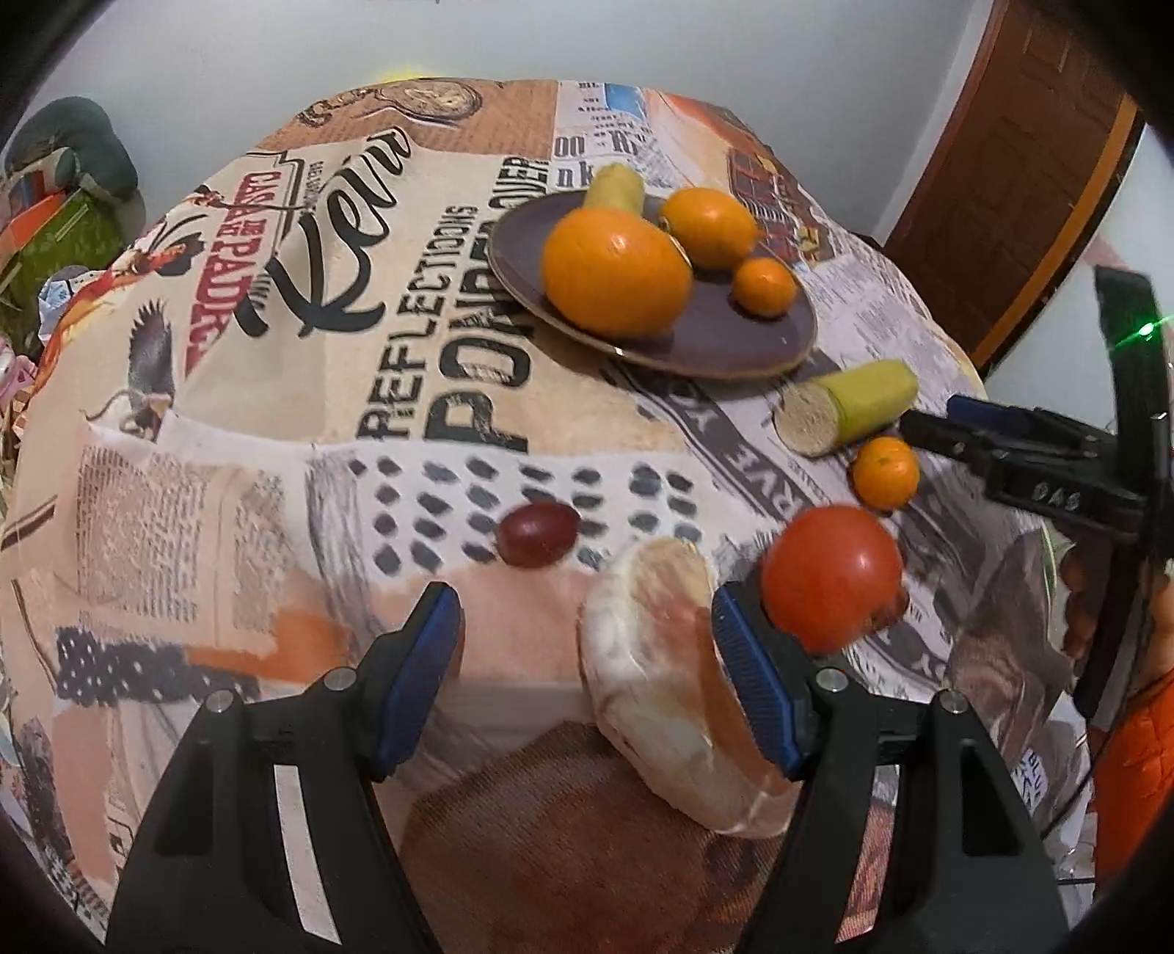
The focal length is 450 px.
I want the one farther from the camera, the dark red grape located at column 536, row 534 or the brown plate located at column 734, row 347. Reply in plain English.
Between the dark red grape located at column 536, row 534 and the brown plate located at column 734, row 347, the more distant from the lens is the brown plate.

For my depth test, please say which of the red tomato located at column 834, row 577 and the desk located at column 221, row 439 is the farther object. Reply in plain English.
Out of the red tomato located at column 834, row 577 and the desk located at column 221, row 439, the one further from the camera is the desk.

Quick check: width of the dark red grape located at column 536, row 534? Use inches. Reply in plain English.
From the image, the width of the dark red grape located at column 536, row 534 is estimated at 1.2in.

